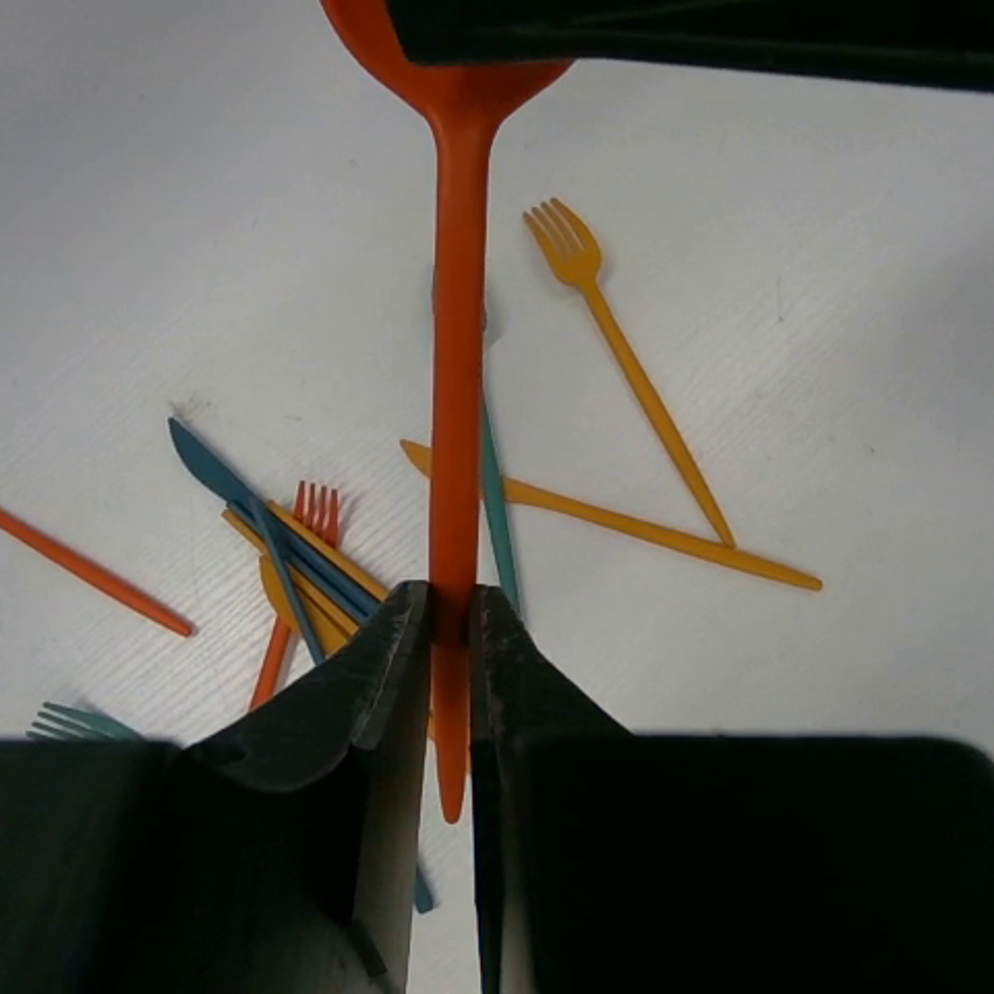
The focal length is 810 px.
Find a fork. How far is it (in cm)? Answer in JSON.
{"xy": [570, 249], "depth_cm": 36.1}
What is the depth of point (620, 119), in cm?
37.5
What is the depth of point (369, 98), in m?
0.39
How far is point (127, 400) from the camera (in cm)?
37.9
